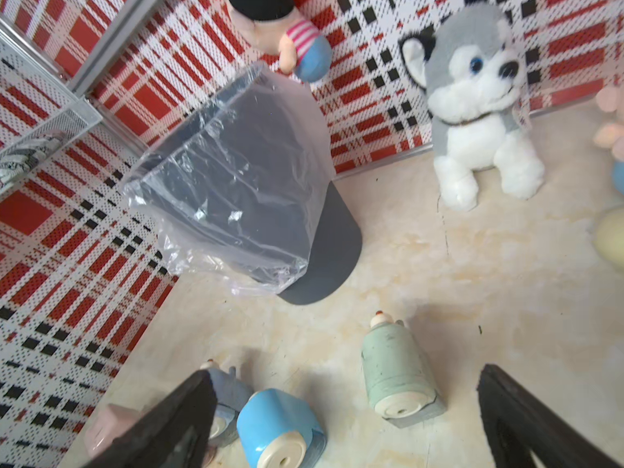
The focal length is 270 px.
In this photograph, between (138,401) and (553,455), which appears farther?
(138,401)

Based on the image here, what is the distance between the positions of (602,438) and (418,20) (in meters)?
0.54

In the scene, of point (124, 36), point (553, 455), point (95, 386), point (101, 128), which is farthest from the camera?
point (101, 128)

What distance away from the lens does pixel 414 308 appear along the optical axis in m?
0.35

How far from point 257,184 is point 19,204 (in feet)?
2.24

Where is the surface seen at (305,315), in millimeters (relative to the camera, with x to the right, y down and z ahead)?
(-6, 127, 464)

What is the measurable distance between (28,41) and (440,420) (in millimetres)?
1059

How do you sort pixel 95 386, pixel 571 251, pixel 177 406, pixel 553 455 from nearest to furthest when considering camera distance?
pixel 553 455 → pixel 177 406 → pixel 571 251 → pixel 95 386

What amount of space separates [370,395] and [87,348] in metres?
0.77

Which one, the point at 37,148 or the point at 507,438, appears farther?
the point at 37,148

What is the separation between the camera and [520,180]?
336 mm

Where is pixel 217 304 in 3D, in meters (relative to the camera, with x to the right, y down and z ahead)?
(-0.207, 0.149, 0.647)

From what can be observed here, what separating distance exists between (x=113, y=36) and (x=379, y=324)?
725 millimetres

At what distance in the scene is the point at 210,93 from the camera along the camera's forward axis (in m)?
0.68

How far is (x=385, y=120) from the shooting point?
590 millimetres

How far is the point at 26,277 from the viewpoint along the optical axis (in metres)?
0.67

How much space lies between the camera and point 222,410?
363 mm

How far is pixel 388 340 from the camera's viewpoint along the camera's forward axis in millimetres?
250

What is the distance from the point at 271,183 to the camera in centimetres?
31.9

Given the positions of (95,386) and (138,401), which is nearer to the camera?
(138,401)

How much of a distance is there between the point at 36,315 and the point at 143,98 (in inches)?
20.47

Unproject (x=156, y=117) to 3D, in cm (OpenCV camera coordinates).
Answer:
(-40.5, -28.7, 78.3)

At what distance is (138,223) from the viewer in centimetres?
85.5
